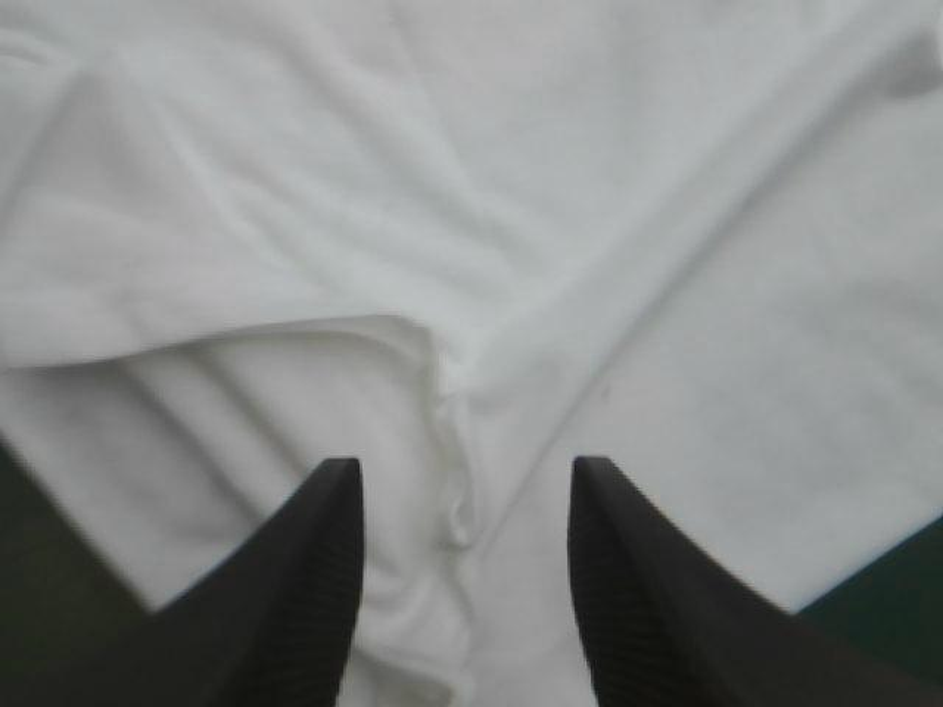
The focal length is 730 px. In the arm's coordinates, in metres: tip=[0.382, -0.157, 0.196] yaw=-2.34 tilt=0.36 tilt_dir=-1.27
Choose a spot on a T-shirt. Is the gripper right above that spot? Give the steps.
T-shirt: at (457, 398)
Going straight down, the gripper lands at: (405, 400)
Error right in the image ≈ 0.016 m
Error up in the image ≈ 0.000 m
Image right, in the arm's axes = (cos(yaw), sin(yaw)) = (cos(-2.34), sin(-2.34)) = (-0.696, -0.718)
Image up, in the arm's axes = (-sin(yaw), cos(yaw)) = (0.718, -0.696)
Move = error right × image right + error up × image up = 0.016 × (-0.696, -0.718) + 0.000 × (0.718, -0.696) = (-0.011, -0.011) m
Target = tip + move = (0.382, -0.157) + (-0.011, -0.011) = (0.371, -0.168) m
Length of the move = √((-0.011)² + (-0.011)²) = 0.016 m
Lined up (within 0.02 m)? 0.016 < 0.02, so yes
